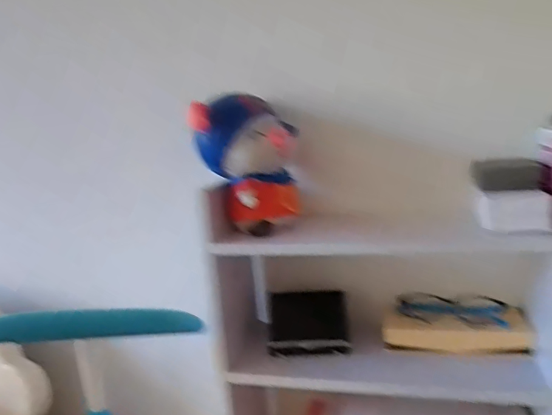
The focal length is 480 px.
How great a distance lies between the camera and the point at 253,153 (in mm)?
568

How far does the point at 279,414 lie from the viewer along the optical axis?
76.1cm

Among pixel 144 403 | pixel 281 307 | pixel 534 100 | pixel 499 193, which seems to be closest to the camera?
pixel 499 193

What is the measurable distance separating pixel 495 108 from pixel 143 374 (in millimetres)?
807

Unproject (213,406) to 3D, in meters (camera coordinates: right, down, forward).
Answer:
(-0.112, 0.355, 0.849)

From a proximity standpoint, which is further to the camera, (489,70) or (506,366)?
(489,70)

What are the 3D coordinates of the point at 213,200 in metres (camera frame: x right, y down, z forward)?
(-0.074, -0.008, 0.557)

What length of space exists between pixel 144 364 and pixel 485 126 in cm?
76.9

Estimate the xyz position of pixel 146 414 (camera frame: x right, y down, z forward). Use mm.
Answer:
(-220, 351, 805)

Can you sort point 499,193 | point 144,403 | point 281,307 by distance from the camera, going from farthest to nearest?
1. point 144,403
2. point 281,307
3. point 499,193

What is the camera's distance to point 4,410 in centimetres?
78.2

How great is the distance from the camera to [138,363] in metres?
0.780

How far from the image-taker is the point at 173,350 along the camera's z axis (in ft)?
2.648

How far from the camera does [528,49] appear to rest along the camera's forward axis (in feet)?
2.938

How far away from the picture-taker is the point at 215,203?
56.0cm

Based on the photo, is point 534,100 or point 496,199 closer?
point 496,199

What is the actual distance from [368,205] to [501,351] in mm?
300

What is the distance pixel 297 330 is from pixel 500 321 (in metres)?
0.255

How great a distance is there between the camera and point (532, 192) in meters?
0.508

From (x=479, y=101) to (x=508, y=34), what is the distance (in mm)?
130

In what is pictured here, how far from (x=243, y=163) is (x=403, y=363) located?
1.013 feet

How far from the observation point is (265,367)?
59.0 cm

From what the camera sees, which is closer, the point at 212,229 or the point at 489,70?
the point at 212,229
